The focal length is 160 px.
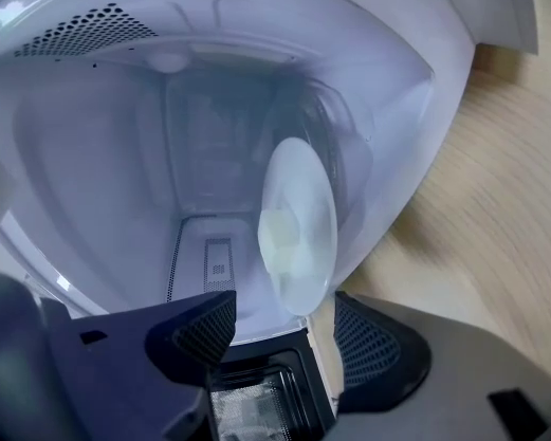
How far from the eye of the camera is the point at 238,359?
0.567ft

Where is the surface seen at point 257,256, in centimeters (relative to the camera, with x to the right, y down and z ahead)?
(-3.4, 6.7, 29.3)

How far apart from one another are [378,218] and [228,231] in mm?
307

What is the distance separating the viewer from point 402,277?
3.74 inches

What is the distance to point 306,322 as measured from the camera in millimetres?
212

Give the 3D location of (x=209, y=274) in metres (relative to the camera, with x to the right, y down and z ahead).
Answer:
(-0.117, 0.096, 0.268)

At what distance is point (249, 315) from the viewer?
0.21m

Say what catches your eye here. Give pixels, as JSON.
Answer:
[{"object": "microwave", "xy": [78, 144]}]

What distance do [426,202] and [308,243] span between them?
8.4cm

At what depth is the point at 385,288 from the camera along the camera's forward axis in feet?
0.36

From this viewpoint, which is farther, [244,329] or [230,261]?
[230,261]

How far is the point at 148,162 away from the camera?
0.21 m

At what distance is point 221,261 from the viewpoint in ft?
0.97

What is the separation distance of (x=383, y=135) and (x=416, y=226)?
6.6 cm

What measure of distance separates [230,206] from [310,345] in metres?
0.30

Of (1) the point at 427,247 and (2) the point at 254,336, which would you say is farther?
(2) the point at 254,336

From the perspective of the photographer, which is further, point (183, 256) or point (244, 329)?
point (183, 256)

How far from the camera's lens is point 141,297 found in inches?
6.73
